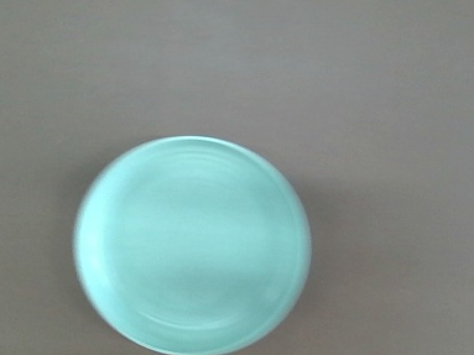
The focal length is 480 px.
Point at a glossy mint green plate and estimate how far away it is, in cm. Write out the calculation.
Location: (194, 249)
Opposite edges: (74, 246), (310, 246)
Apparent span = 310 - 74 = 236 px
Real span ≈ 20.1 cm
Depth = focal length * real span / apparent span = 480 * 20.1 / 236 = 40.9 cm
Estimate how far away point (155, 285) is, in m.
0.437
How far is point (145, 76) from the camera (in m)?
0.405
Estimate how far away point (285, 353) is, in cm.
46.2
